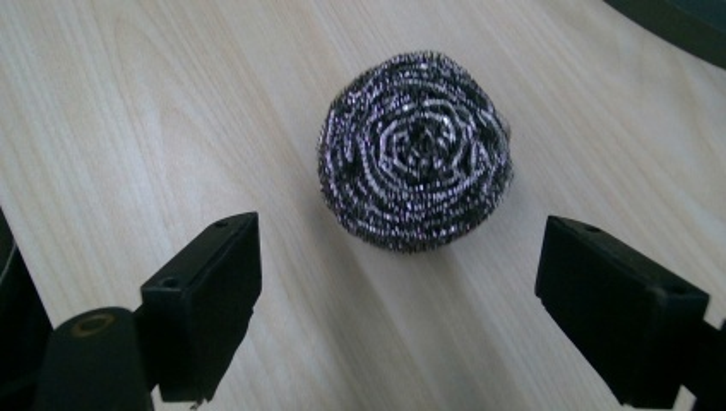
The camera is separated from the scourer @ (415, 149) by 10.3 cm.
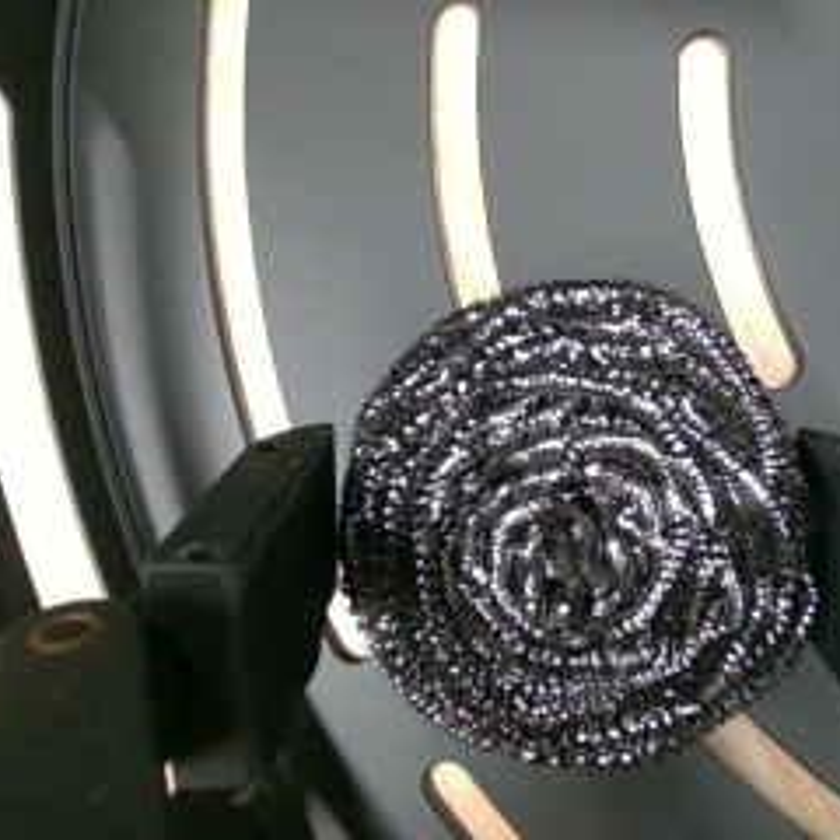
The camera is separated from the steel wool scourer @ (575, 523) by 7.1 cm.
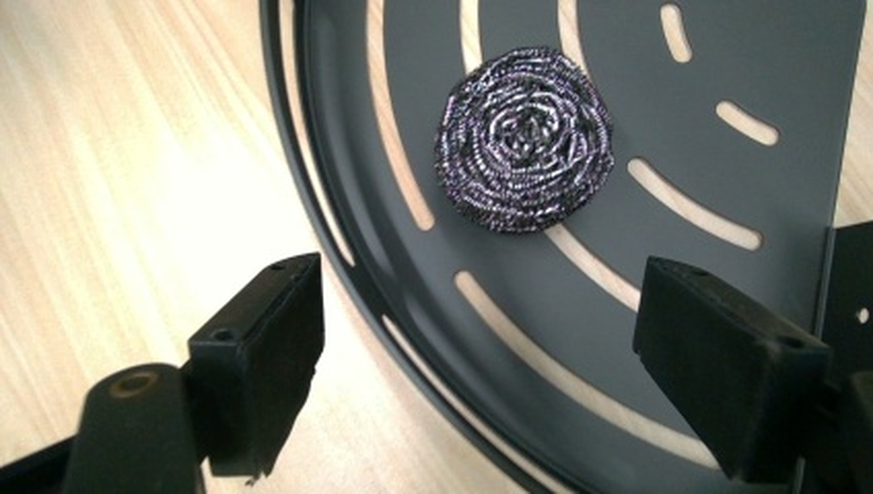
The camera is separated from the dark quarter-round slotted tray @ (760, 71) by 17.3 cm.
